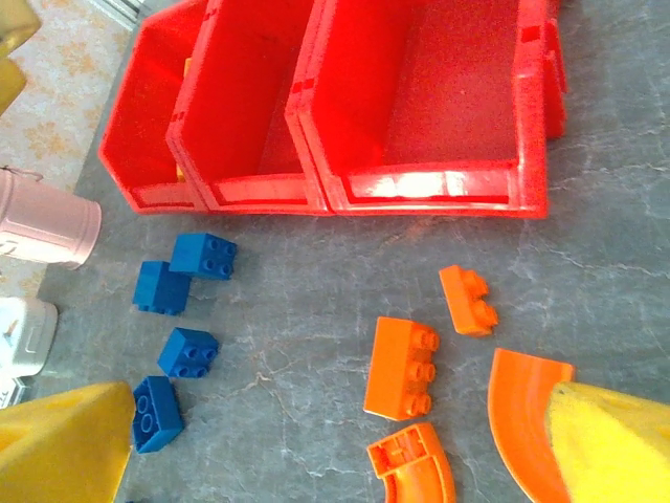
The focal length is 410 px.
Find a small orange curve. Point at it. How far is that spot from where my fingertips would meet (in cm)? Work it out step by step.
Where the fingertips would meet: at (340, 402), depth: about 9.3 cm
Small orange curve: at (408, 460), depth: about 20.1 cm
Ahead = object depth - fingertip depth = 20.1 - 9.3 = 10.8 cm
Right of the fingertips: about 3.4 cm
Down from the fingertips: about 7.0 cm
Straight-line distance = sqrt(ahead^2 + right^2 + down^2) = sqrt(10.8^2 + 3.4^2 + 7.0^2) = 13.3 cm
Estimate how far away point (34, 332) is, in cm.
46.9
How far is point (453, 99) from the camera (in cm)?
26.0
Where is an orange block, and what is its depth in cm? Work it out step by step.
Location: (405, 345)
Edges: (395, 419), (411, 321)
Apparent span = sqrt((411 - 395)^2 + (419 - 321)^2) = 99 px
Actual span: about 4.7 cm
Distance = focal length * actual span / apparent span = 410 * 4.7 / 99 = 19.5 cm
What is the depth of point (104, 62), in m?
0.668
